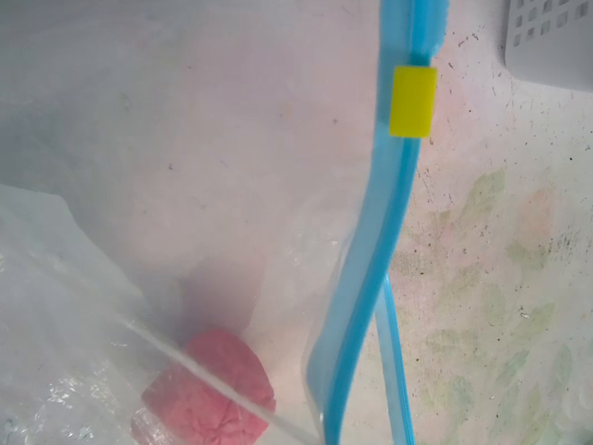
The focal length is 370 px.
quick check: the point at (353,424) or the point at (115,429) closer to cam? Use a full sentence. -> Between the point at (353,424) and the point at (115,429), the one that comes first in depth is the point at (115,429).
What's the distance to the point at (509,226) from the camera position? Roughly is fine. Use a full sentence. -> The z-distance from the camera to the point at (509,226) is 30cm.
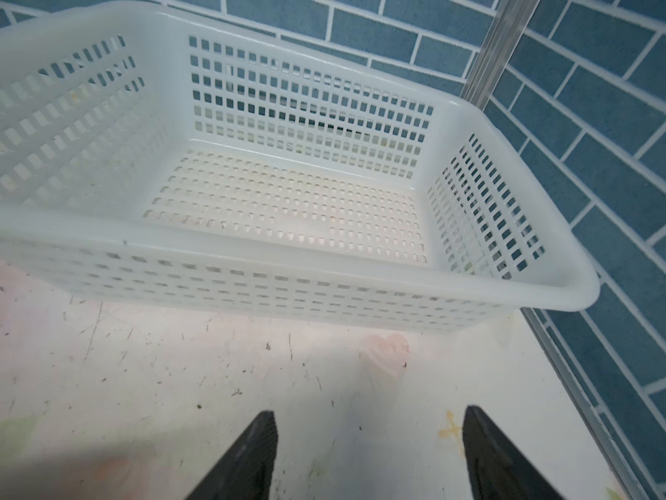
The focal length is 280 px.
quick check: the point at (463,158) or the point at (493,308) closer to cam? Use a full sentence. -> Between the point at (463,158) and the point at (493,308), the one that comes first in depth is the point at (493,308).
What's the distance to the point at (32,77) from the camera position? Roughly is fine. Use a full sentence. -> The z-distance from the camera to the point at (32,77) is 20cm.
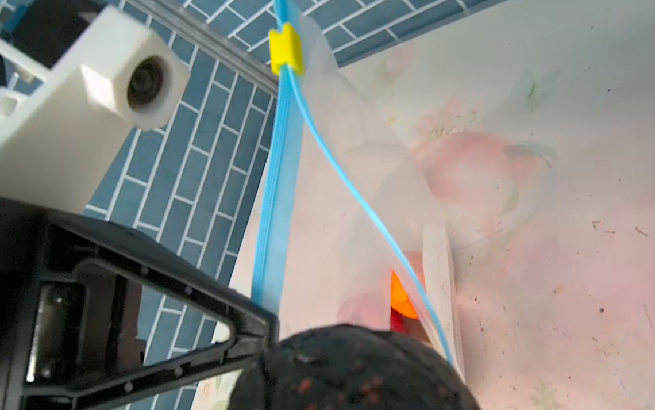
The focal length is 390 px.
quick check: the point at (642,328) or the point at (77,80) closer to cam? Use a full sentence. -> Between the point at (642,328) and the point at (77,80), the one that comes first in depth is the point at (77,80).
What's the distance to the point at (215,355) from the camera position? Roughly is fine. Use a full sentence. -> The z-distance from the camera to the point at (215,355) is 15cm.
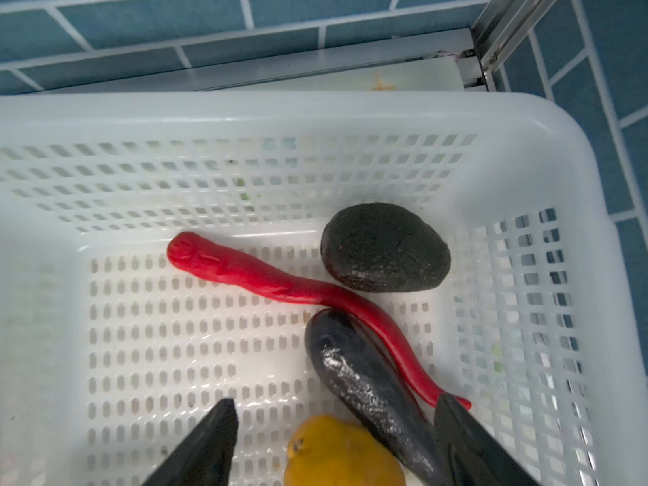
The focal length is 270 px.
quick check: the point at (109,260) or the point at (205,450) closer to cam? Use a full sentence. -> Between the point at (109,260) and the point at (205,450), the one that comes first in depth is the point at (205,450).
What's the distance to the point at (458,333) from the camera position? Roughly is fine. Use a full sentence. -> The z-distance from the camera to the point at (458,333) is 20cm.
